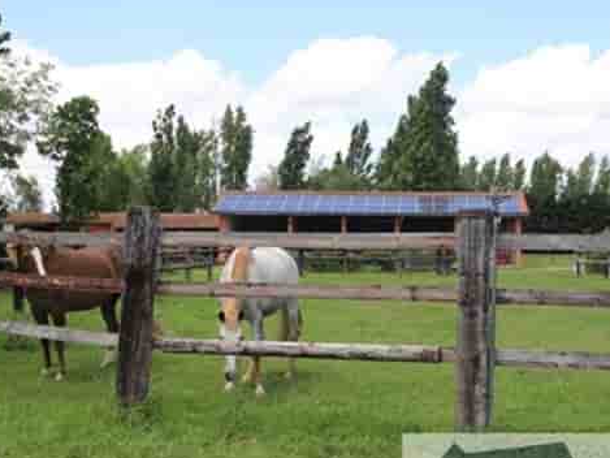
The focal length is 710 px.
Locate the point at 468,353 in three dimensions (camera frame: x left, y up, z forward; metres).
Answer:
(-1.12, -0.85, 4.80)

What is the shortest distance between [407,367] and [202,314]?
6.13 metres

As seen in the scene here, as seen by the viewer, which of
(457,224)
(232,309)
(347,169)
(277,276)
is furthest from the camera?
(347,169)

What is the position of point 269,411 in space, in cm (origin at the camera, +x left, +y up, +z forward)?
(28, -146, 563)

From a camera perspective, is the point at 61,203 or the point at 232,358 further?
the point at 61,203

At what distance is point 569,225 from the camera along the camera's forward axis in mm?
54693

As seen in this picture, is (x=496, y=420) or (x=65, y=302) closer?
(x=496, y=420)

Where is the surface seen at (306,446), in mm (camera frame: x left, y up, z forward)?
(-9, -1473, 4772)

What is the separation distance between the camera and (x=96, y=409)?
5628mm

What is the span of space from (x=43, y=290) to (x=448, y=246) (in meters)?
4.55

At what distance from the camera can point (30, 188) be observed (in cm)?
3552

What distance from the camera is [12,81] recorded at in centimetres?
2952

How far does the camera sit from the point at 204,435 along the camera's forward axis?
16.5ft

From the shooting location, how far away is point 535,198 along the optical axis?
55.6 meters

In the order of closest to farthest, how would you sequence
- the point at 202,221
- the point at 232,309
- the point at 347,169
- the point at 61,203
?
the point at 232,309
the point at 61,203
the point at 202,221
the point at 347,169

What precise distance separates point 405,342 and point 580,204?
49.4 m

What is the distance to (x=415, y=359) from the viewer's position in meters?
4.98

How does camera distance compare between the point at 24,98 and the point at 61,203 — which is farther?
the point at 61,203

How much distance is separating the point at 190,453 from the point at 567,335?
7.84 m

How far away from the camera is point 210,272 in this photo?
16877 mm

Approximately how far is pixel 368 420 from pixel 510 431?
1.03 metres

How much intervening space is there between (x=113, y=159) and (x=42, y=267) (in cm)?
4996

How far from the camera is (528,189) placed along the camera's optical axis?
7412 cm
